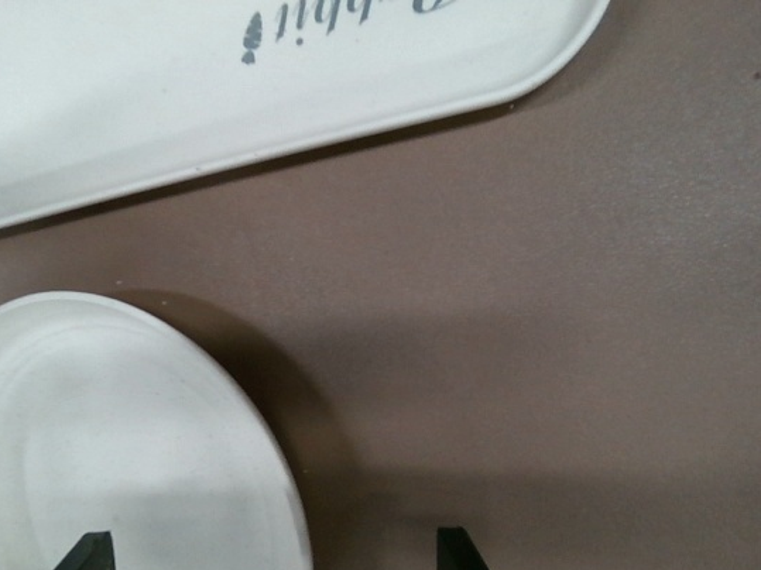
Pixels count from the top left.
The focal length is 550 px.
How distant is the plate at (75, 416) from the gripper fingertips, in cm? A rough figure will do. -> Approx. 12 centimeters.
